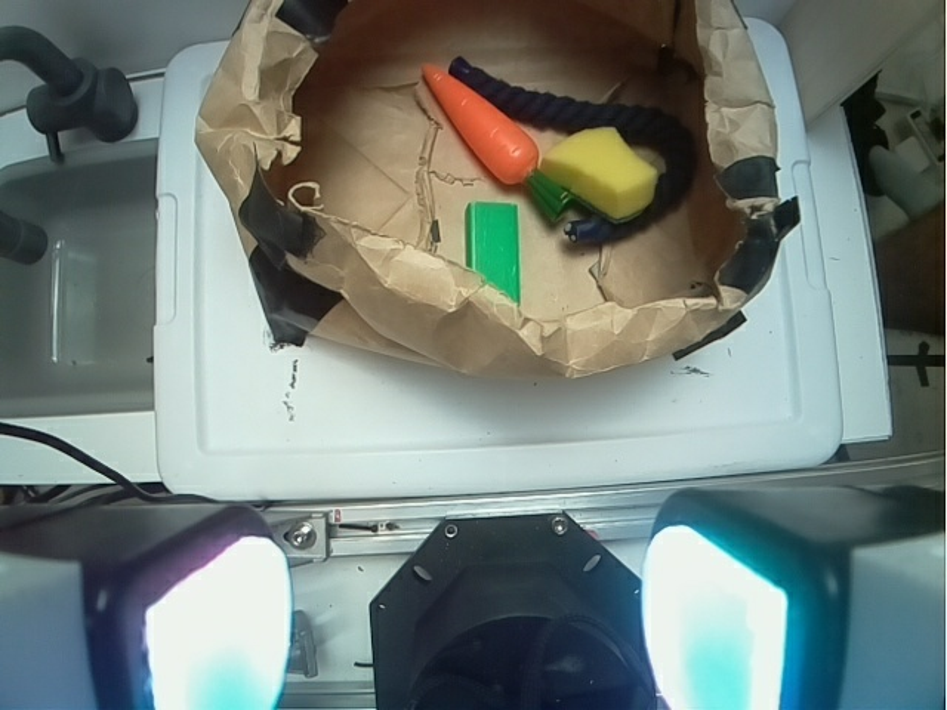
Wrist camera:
Question: How wide should I open the fingers to get around the carrot in cm? Roughly is fine.
Answer: 3cm

Question: How far is the carrot at pixel (483, 123) to the white lid at pixel (489, 416) in cm? Roughly is fine.
Answer: 17cm

